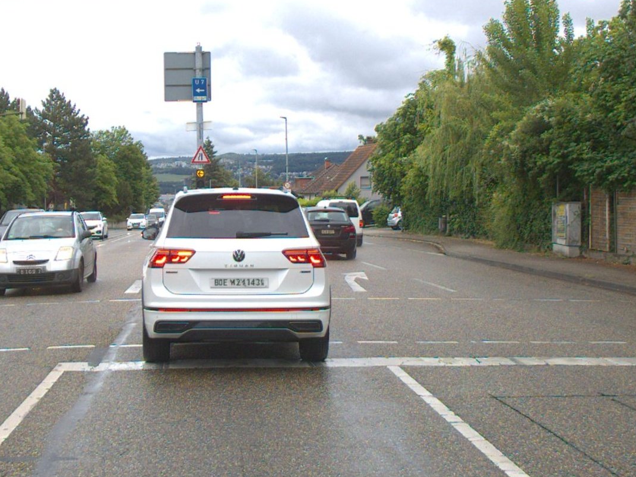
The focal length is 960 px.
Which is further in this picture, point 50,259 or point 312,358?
point 50,259

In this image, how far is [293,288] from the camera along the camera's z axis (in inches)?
342

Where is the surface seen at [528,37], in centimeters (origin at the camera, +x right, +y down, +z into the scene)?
(628, -575, 2926)

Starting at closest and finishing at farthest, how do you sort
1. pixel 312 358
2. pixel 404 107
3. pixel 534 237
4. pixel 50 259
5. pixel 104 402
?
1. pixel 104 402
2. pixel 312 358
3. pixel 50 259
4. pixel 534 237
5. pixel 404 107

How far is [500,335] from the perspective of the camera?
38.1ft

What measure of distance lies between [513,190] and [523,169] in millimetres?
2729

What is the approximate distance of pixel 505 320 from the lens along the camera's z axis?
522 inches

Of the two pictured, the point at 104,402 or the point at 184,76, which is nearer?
the point at 104,402

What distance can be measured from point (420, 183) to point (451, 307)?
32308mm

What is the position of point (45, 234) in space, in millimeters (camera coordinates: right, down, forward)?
(-5586, -75, 19297)

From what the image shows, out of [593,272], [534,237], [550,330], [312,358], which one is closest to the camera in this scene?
[312,358]

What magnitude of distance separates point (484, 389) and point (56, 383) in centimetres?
367

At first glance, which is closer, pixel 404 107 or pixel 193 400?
pixel 193 400

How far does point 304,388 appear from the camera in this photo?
8109mm

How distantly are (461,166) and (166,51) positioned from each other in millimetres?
13115

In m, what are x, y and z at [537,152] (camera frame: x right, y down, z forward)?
(5.85, -2.20, 26.22)

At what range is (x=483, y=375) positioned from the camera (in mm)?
8914

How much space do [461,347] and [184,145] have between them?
31.0 metres

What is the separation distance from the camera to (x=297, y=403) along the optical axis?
25.1 ft

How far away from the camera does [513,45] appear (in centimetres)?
2996

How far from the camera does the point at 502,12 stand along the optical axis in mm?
29067

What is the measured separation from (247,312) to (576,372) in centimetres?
313

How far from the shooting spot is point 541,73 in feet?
93.9
